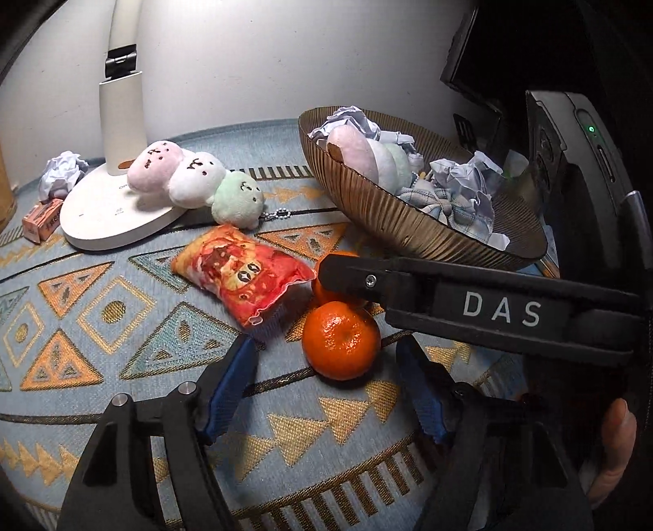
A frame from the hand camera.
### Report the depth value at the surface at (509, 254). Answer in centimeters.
~12 cm.

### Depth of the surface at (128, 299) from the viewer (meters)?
~0.12 m.

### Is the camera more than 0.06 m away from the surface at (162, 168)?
Yep.

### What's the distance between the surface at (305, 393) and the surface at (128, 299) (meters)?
~0.12 m.

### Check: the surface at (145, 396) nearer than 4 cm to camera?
Nope.

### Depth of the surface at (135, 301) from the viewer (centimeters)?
~12 cm.

